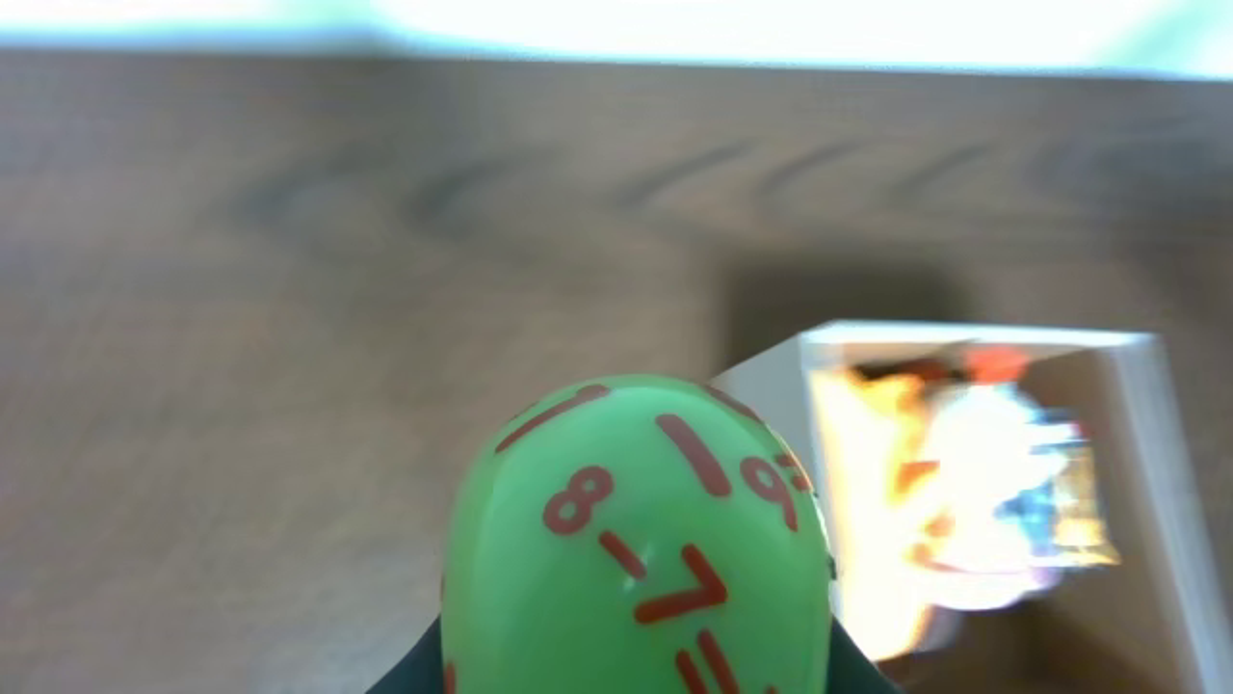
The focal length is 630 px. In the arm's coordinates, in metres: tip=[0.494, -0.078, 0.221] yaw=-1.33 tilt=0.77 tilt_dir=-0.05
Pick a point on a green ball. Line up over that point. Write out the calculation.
Green ball: at (636, 581)
Spot straight below the gripper: (615, 569)
Gap right in the image ≈ -0.007 m (measured parallel to the ground, though from here the point appears right of the landing spot)
Gap up in the image ≈ 0.001 m
Image right, in the arm's axes = (cos(yaw), sin(yaw)) = (cos(-1.33), sin(-1.33)) = (0.238, -0.971)
Image up, in the arm's axes = (-sin(yaw), cos(yaw)) = (0.971, 0.238)
Move = gap right × image right + gap up × image up = -0.007 × (0.238, -0.971) + 0.001 × (0.971, 0.238) = (-0.001, 0.007) m
Goal = tip + move = (0.494, -0.078) + (-0.001, 0.007) = (0.493, -0.071) m
Length of the move = √((-0.001)² + 0.007²) = 0.007 m
Lined up to begin with (within 0.02 m)? 0.007 < 0.02, so yes
